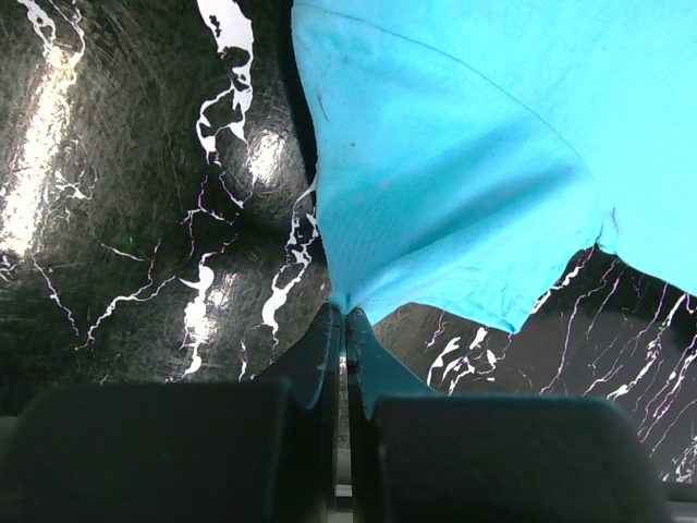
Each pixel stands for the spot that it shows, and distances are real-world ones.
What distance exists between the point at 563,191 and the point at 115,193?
0.658ft

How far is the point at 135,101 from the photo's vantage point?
0.482ft

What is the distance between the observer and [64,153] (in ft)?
0.475

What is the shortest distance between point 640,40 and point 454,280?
0.152 metres

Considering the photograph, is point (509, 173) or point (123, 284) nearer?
point (123, 284)

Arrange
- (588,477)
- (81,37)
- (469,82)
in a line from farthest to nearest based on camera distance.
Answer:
(469,82) > (81,37) > (588,477)

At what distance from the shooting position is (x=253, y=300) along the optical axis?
0.189 m

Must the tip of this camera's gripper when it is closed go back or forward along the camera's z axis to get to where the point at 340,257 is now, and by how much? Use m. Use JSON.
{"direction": "forward", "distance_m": 0.020}

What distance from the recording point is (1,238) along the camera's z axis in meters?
0.147

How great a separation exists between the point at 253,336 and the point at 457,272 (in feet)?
0.325

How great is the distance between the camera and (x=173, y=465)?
0.110 ft

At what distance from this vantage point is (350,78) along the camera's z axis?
0.536 feet

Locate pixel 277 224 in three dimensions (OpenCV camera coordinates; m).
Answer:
(-0.031, -0.017, 0.181)

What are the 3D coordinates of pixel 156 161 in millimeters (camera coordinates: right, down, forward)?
(-72, -38, 156)

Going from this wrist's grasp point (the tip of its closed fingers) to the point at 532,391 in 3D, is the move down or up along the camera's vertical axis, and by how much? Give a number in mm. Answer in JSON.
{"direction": "down", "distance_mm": 65}

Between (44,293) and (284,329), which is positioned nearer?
(44,293)

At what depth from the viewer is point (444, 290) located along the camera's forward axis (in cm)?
20.6

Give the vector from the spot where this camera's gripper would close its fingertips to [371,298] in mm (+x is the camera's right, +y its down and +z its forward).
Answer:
(10, -7, 11)

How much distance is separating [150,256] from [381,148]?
0.102m

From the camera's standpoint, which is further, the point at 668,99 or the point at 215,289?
the point at 668,99

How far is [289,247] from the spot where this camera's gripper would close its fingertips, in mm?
52

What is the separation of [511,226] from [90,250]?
0.576 ft

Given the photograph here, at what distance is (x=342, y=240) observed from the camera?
0.169 metres

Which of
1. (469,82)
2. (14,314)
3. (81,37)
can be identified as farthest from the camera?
(469,82)

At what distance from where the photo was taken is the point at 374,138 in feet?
0.563

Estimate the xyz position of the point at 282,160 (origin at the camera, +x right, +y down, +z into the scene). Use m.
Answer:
(-0.027, -0.042, 0.172)

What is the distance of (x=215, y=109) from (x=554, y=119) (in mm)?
161
